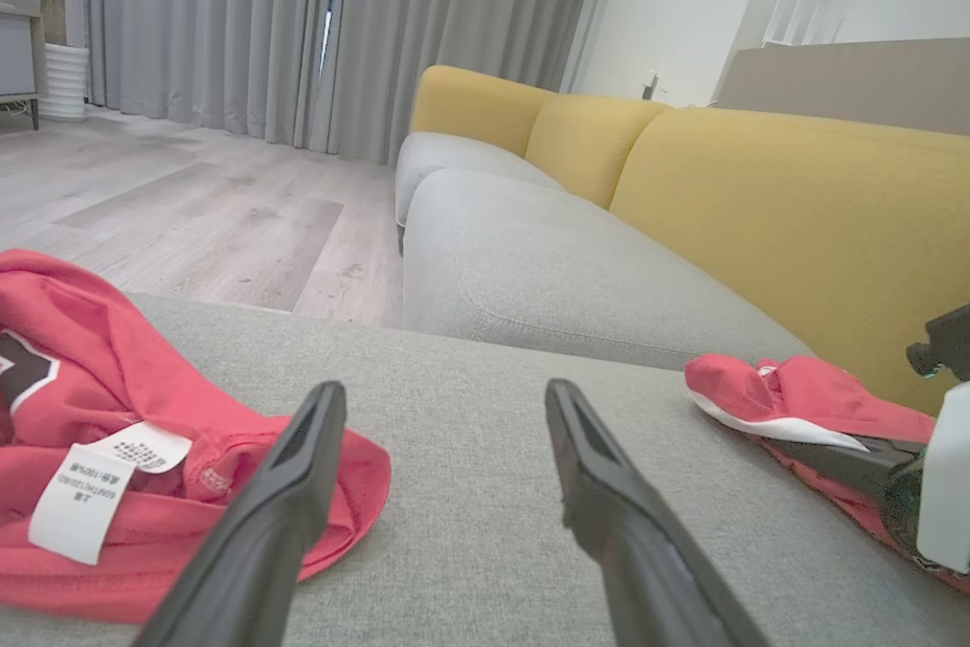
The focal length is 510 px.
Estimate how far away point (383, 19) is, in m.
3.067
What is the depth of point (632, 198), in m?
1.490
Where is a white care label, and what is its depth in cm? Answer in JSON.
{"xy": [86, 491], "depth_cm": 16.0}
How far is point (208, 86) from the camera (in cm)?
313.8
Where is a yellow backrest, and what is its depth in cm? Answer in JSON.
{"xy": [862, 224], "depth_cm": 74.9}
